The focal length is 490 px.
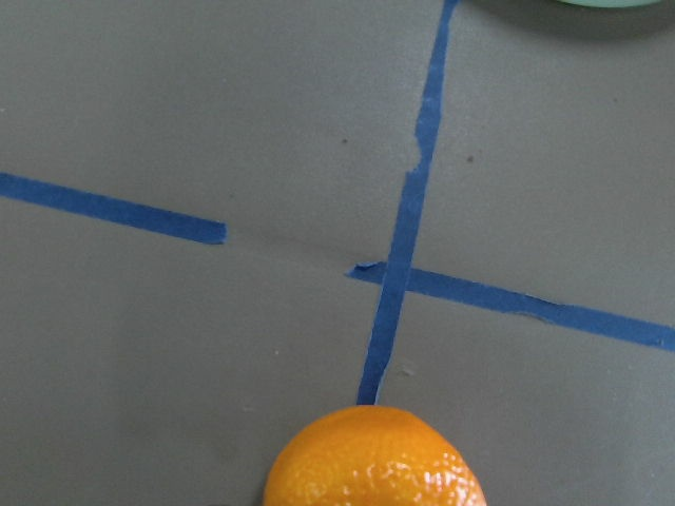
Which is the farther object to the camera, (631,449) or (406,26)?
(406,26)

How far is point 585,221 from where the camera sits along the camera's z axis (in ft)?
0.69

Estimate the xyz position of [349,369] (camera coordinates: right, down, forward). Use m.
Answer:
(0.004, 0.047, 0.194)

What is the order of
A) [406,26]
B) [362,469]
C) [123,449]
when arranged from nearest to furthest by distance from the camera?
[362,469], [123,449], [406,26]

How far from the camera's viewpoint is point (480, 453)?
0.626ft

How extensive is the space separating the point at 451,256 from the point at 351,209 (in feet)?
0.15

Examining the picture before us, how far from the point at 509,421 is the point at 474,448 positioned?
1.8 cm

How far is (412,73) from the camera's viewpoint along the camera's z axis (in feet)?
0.71

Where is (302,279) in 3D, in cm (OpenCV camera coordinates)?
(-1.5, 1.2, 19.8)

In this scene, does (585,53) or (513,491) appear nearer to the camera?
(513,491)

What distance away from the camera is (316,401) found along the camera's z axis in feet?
0.63

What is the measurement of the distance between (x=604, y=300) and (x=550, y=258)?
0.03 metres

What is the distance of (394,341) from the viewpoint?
19.6cm

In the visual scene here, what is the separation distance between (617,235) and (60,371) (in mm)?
234

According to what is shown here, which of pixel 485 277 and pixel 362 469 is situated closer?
pixel 362 469

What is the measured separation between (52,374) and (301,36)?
173 mm

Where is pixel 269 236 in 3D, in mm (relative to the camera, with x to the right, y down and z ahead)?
(-29, -6, 201)

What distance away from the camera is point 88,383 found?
18.8 cm

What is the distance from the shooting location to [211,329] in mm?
193

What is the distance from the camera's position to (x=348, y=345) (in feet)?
0.64

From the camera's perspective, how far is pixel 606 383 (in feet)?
0.65

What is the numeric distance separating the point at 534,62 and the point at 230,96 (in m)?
0.14

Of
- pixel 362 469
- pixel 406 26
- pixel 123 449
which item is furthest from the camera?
pixel 406 26
